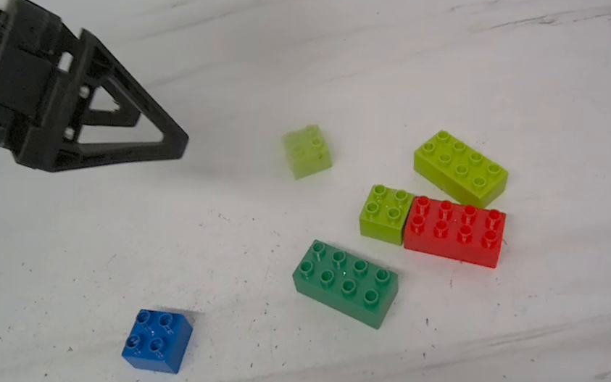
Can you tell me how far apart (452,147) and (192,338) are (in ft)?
0.759

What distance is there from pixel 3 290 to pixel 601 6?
58.5 centimetres

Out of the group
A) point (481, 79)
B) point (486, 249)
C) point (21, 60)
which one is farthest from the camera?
point (481, 79)

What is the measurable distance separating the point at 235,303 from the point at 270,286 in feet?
0.087

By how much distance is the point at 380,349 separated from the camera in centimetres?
30.1

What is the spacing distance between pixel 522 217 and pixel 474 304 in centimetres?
7.8

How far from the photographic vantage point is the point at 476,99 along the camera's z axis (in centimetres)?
43.1

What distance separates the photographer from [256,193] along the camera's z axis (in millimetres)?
404

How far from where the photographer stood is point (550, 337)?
286 millimetres

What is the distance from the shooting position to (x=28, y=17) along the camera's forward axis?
0.254 metres

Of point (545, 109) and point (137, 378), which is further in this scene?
point (545, 109)

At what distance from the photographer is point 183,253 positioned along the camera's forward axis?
1.233ft

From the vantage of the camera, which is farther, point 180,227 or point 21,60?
point 180,227

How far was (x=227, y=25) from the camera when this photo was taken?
22.57 inches

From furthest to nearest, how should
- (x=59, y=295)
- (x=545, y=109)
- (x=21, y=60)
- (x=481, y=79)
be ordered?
(x=481, y=79), (x=545, y=109), (x=59, y=295), (x=21, y=60)

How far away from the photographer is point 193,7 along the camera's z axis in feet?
1.994

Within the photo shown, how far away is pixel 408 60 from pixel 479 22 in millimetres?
89

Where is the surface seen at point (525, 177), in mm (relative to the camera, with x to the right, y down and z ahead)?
(170, -8, 368)

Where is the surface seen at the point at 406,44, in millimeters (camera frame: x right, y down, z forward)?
(102, -134, 497)

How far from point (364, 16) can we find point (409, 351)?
0.363 meters

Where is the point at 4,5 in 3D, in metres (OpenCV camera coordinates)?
(-0.153, -0.087, 0.269)

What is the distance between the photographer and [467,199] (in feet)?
1.151
